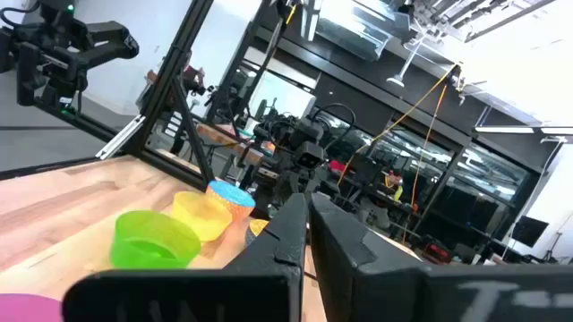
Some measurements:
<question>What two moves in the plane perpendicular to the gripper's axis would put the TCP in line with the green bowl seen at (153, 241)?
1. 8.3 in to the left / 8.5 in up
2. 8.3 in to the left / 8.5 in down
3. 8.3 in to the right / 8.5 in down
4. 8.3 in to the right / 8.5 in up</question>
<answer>2.</answer>
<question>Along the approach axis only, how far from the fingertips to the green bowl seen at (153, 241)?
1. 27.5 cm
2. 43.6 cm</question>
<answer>1.</answer>
